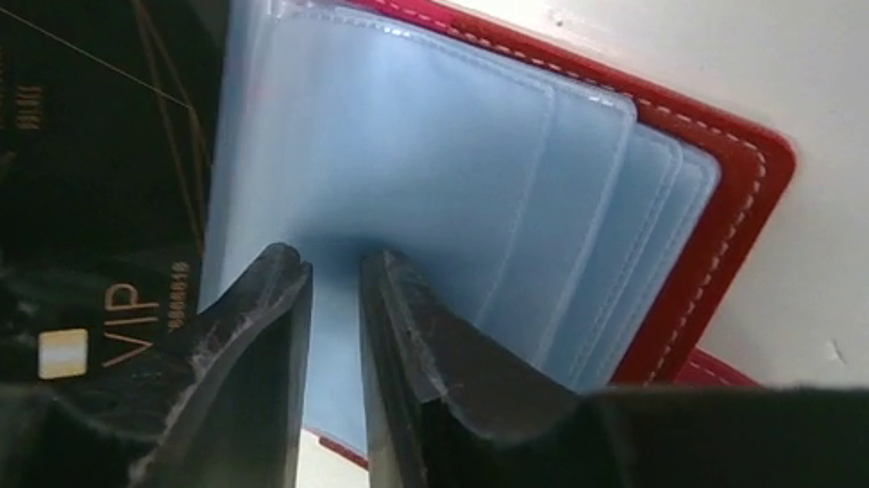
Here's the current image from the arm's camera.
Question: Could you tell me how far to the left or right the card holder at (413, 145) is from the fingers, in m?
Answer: 0.014 m to the right

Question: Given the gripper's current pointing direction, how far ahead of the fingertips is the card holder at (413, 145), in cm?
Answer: about 1.1 cm

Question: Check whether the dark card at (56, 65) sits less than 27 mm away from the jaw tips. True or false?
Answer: false

